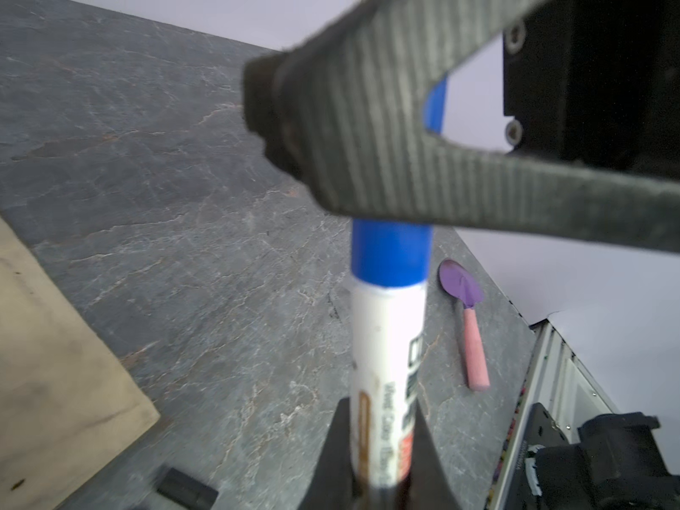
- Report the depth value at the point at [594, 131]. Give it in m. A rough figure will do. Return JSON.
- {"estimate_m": 0.06}
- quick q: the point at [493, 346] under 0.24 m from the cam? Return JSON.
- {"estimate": false}
